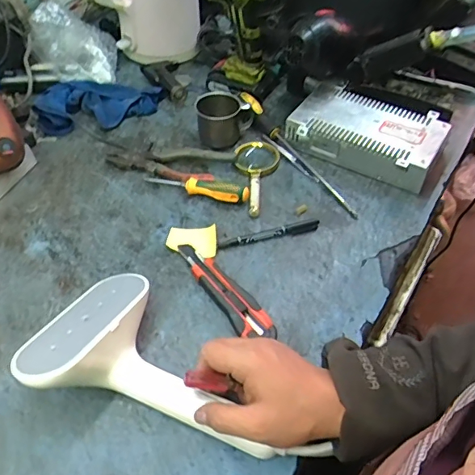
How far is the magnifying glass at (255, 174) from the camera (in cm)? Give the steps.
Opposite edges: (276, 148), (250, 216)
True span parallel to the image plane ~ 10.5 cm
Span in the image = sqrt((276 - 250)**2 + (216 - 148)**2) = 73 px
Focal length ~ 480 px
Distance from the camera = focal length * true span / span in the image = 480 * 10.5 / 73 = 69.0 cm
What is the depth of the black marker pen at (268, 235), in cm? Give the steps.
Opposite edges: (217, 244), (319, 224)
True span parallel to the image plane ~ 13.5 cm
Span in the image = sqrt((319 - 217)**2 + (244 - 224)**2) = 104 px
Distance from the camera = focal length * true span / span in the image = 480 * 13.5 / 104 = 62.3 cm
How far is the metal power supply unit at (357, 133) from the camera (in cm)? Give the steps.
Opposite edges: (297, 106), (436, 156)
True span parallel to the image plane ~ 22.5 cm
Span in the image = sqrt((436 - 297)**2 + (156 - 106)**2) = 148 px
Distance from the camera = focal length * true span / span in the image = 480 * 22.5 / 148 = 73.0 cm
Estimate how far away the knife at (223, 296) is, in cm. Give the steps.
Opposite edges: (186, 244), (263, 337)
True span parallel to the image plane ~ 14.2 cm
Span in the image = sqrt((263 - 186)**2 + (337 - 244)**2) = 121 px
Distance from the camera = focal length * true span / span in the image = 480 * 14.2 / 121 = 56.3 cm
